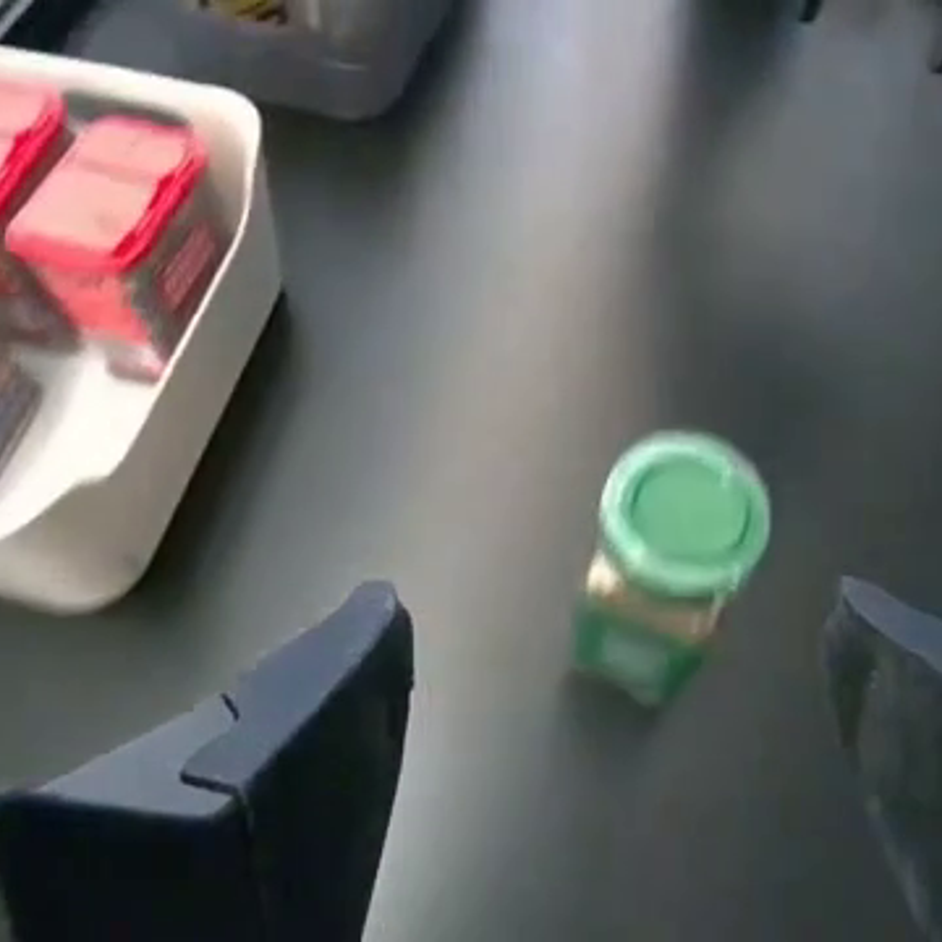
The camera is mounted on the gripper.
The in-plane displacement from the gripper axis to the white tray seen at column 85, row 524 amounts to 6.1in left and 1.9in down.
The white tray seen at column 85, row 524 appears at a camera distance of 10.5in.
